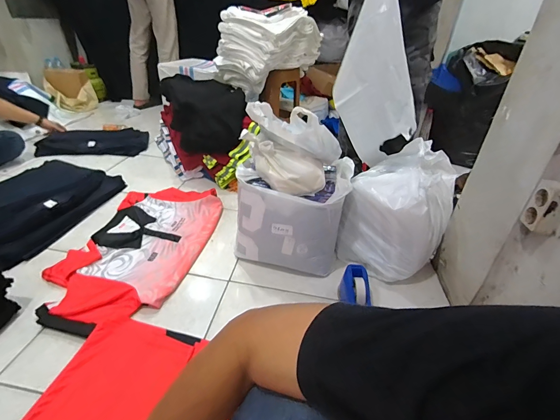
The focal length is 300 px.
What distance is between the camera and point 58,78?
2121mm

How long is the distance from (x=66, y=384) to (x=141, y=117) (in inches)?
74.27

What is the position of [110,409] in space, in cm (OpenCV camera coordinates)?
(-34.2, 40.2, 60.5)

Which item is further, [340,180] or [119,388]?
[340,180]

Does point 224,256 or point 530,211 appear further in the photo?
point 224,256

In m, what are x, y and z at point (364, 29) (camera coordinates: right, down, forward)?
(0.286, -0.615, 1.022)

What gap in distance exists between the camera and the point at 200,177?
142.1 centimetres

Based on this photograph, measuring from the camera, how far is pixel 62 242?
1.01 m

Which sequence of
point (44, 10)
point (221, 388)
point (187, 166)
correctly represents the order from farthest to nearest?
point (44, 10) > point (187, 166) > point (221, 388)

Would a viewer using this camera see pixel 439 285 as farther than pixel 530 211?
Yes

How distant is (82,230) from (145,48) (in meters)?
1.61

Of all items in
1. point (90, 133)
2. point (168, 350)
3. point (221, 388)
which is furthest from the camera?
point (90, 133)

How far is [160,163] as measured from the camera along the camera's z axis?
153.5 cm

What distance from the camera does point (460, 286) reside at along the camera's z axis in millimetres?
880

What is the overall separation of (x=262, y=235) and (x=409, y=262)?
0.47m

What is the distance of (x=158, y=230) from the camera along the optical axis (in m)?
1.05

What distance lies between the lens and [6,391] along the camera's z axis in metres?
0.62

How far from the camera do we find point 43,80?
2142mm

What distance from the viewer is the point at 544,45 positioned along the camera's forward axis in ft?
2.23

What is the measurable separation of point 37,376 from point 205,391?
2.019 ft

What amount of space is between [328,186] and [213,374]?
0.73 meters

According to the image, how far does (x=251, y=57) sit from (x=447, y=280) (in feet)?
4.34

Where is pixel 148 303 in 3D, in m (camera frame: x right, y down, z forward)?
(-0.354, 0.251, 0.806)
